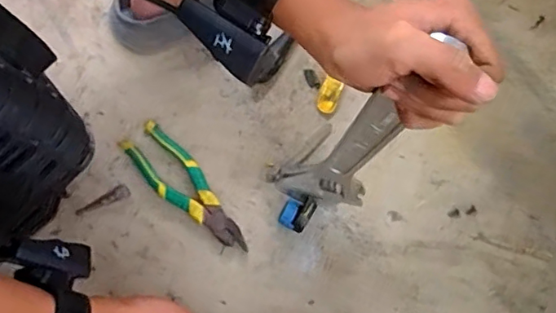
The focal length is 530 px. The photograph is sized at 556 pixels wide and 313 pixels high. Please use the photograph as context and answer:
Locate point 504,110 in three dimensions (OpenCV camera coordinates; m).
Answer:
(0.295, -0.060, 0.689)

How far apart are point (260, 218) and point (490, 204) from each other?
286 millimetres

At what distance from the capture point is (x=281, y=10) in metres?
0.337

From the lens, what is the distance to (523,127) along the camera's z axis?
0.685 metres

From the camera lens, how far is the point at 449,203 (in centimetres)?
65.6

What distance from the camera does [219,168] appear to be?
658 mm

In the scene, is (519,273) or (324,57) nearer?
(324,57)

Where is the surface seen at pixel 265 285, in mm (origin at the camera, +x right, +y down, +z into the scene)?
(-15, 151, 619)

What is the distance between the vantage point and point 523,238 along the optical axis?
0.646 m

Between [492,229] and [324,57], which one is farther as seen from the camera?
[492,229]

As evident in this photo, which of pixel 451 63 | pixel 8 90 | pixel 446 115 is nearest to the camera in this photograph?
pixel 451 63

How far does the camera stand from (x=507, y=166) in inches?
26.44

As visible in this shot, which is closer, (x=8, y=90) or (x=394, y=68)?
(x=394, y=68)

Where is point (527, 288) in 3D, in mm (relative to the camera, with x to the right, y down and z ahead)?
(297, 157, 630)

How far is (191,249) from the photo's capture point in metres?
0.627

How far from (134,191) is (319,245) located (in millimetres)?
233

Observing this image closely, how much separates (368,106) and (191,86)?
347 millimetres

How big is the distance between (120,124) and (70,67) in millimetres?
102

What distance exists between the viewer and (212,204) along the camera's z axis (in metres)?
0.624

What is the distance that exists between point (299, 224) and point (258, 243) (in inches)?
2.20

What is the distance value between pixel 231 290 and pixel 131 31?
0.348 m

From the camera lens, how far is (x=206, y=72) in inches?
27.48

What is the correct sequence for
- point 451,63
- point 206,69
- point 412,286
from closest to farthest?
point 451,63 → point 412,286 → point 206,69
